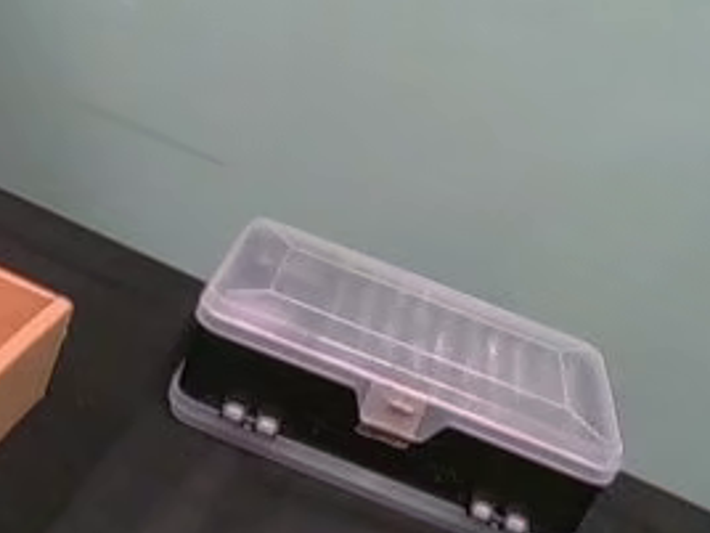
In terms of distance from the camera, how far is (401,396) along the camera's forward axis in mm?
361

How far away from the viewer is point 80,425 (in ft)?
1.151

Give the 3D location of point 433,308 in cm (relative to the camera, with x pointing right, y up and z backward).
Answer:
(2.9, -1.7, -41.7)

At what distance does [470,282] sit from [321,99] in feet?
0.525

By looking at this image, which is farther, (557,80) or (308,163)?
(308,163)

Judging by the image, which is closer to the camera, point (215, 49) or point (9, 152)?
point (215, 49)

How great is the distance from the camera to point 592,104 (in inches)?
26.42

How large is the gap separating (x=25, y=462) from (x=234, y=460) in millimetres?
77

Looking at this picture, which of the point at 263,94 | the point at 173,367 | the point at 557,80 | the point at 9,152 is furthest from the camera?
the point at 9,152

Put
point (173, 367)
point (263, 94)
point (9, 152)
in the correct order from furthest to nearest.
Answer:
1. point (9, 152)
2. point (263, 94)
3. point (173, 367)

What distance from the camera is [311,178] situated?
2.391ft

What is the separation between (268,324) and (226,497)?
61mm

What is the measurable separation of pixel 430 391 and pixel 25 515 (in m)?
0.142

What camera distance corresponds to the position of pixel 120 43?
0.726m

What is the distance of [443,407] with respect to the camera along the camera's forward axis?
36.1cm

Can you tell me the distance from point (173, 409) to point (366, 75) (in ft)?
1.222

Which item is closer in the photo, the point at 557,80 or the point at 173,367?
the point at 173,367

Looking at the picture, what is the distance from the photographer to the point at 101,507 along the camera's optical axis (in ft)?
1.047

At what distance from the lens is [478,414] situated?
0.364 metres

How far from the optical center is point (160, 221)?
2.514ft

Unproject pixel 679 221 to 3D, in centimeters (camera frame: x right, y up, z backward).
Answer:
(20.0, 2.8, -68.3)

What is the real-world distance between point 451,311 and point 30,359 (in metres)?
0.172

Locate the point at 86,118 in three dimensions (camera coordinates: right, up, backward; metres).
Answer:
(-0.198, 0.109, -0.751)
